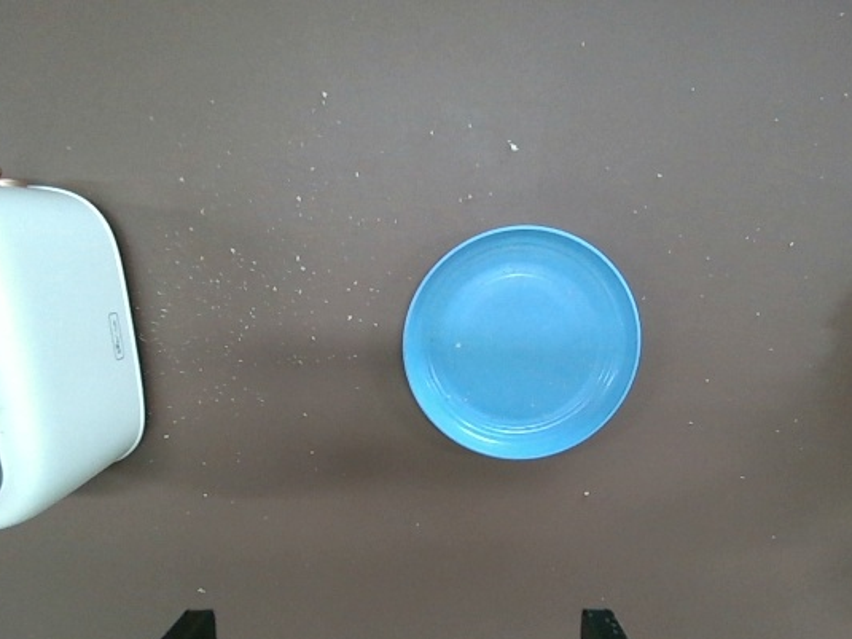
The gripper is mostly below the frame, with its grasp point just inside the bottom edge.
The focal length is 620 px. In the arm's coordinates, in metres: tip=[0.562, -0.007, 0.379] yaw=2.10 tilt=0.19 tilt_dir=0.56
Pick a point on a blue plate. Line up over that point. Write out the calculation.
Blue plate: at (521, 333)
Spot straight below the gripper: (424, 339)
Error right in the picture ~ 0.084 m
Error up in the picture ~ 0.002 m
Picture right, in the arm's axes = (cos(yaw), sin(yaw)) = (cos(2.10), sin(2.10)) = (-0.505, 0.863)
Picture up, in the arm's axes = (-sin(yaw), cos(yaw)) = (-0.863, -0.505)
Move = error right * picture right + error up * picture up = 0.084 * (-0.505, 0.863) + 0.002 * (-0.863, -0.505) = (-0.044, 0.071) m
Goal = tip + move = (0.562, -0.007) + (-0.044, 0.071) = (0.518, 0.064) m
Distance to move = sqrt((-0.044)**2 + 0.071**2) = 0.084 m
Already lined up (within 0.02 m)? 0.084 >= 0.02, so no
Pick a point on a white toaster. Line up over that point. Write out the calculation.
White toaster: at (32, 389)
Spot straight below the gripper: (424, 339)
Error right in the picture ~ -0.244 m
Error up in the picture ~ 0.003 m
Picture right, in the arm's axes = (cos(yaw), sin(yaw)) = (cos(2.10), sin(2.10)) = (-0.505, 0.863)
Picture up, in the arm's axes = (-sin(yaw), cos(yaw)) = (-0.863, -0.505)
Move = error right * picture right + error up * picture up = -0.244 * (-0.505, 0.863) + 0.003 * (-0.863, -0.505) = (0.121, -0.212) m
Goal = tip + move = (0.562, -0.007) + (0.121, -0.212) = (0.683, -0.219) m
Distance to move = sqrt(0.121**2 + (-0.212)**2) = 0.244 m
Already lined up (within 0.02 m)? 0.244 >= 0.02, so no
